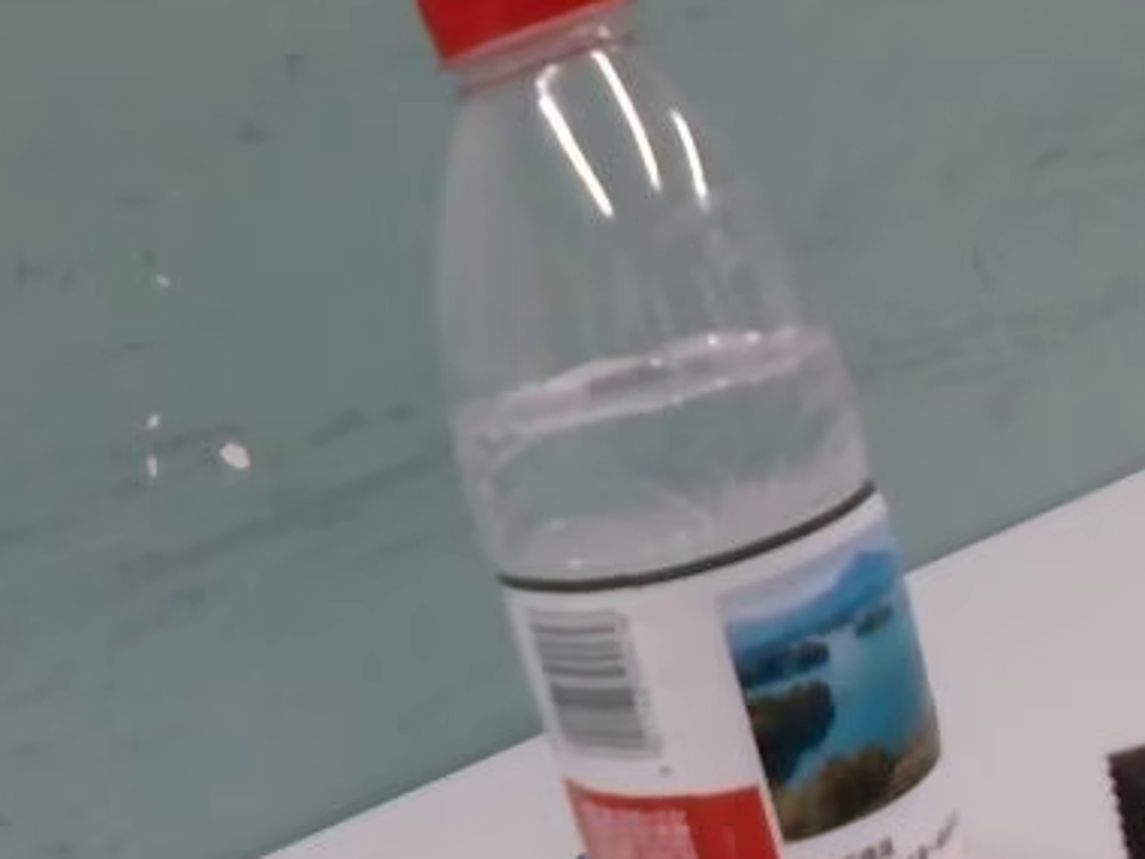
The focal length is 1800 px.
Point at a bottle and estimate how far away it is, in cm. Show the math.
Position in the image: (655, 414)
Edges: (487, 551), (861, 434)
Apparent size = √((861 - 487)² + (551 - 434)²) = 392 px
Real size ≈ 6.2 cm
Depth = focal length × real size / apparent size = 1800 × 6.2 / 392 = 28.5 cm
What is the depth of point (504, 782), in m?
0.583
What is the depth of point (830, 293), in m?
0.646
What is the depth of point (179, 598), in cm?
56.2
